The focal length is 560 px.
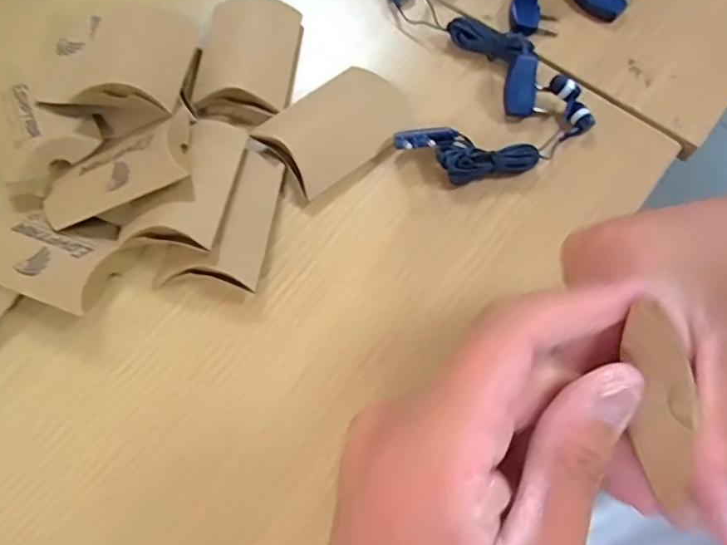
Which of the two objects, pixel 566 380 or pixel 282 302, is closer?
pixel 566 380

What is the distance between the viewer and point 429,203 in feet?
1.051

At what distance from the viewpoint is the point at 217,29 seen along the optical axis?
1.193 feet

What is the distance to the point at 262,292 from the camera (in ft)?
1.003

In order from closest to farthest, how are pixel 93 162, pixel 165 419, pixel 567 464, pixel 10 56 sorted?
1. pixel 567 464
2. pixel 165 419
3. pixel 93 162
4. pixel 10 56

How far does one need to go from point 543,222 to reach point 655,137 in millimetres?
95

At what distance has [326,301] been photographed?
11.82 inches

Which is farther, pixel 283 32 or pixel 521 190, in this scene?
pixel 283 32

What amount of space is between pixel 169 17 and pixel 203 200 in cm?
15.3

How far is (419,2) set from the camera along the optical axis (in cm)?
37.5

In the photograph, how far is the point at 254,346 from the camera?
0.969 ft

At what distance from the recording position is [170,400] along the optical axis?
0.287 meters

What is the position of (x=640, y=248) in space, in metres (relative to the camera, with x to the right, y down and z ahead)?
(0.087, -0.007, 0.175)

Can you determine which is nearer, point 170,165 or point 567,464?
point 567,464

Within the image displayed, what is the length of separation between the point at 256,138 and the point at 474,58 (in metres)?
0.149

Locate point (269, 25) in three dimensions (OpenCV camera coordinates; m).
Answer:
(-0.061, -0.161, 0.364)

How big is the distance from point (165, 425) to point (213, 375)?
0.109 ft

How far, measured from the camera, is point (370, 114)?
34.3 centimetres

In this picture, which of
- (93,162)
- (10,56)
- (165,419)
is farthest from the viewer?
(10,56)

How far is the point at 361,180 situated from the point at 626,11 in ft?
0.697

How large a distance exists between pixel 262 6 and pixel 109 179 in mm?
158

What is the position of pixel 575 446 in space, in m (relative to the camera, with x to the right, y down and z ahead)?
(0.054, 0.045, 0.142)

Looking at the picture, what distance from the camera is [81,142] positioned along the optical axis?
1.046 ft
